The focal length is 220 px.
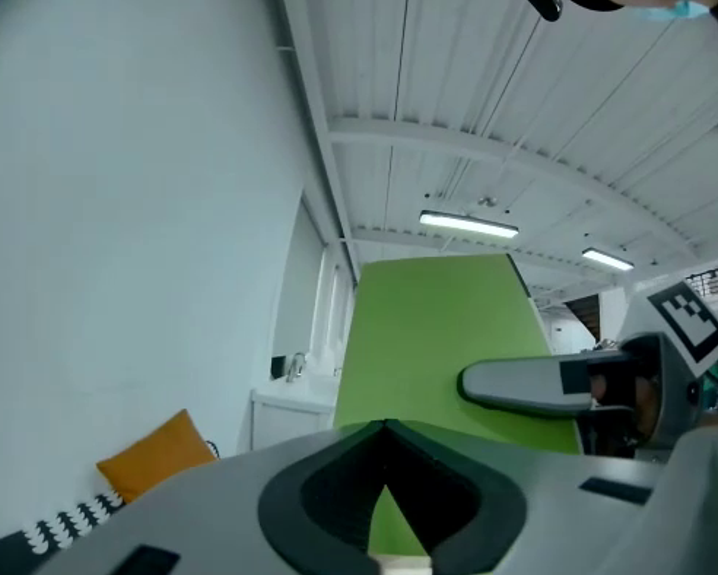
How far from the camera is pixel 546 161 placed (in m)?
1.41

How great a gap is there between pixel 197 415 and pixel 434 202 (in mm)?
2868

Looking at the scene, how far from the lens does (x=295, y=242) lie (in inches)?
88.47

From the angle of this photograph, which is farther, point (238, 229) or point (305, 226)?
point (305, 226)

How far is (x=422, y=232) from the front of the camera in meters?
3.31

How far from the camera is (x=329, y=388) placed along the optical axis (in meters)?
1.58

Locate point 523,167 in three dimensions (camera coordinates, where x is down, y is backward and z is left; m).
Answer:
(-1.044, -1.434, -1.321)

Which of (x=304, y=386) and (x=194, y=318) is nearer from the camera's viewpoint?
(x=194, y=318)

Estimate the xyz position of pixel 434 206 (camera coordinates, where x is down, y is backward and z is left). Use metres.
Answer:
(-1.041, -2.618, -0.927)

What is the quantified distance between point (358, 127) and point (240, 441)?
2.27m

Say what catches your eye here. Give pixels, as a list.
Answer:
- green cover (435, 336)

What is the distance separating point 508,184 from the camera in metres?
1.92

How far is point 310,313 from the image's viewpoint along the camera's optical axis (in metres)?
2.96

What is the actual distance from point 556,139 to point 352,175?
199.8cm

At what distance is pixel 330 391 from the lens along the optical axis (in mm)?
1483

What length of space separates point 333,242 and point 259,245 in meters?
2.18

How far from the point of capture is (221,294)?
92.2cm

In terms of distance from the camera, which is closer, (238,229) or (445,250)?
(238,229)
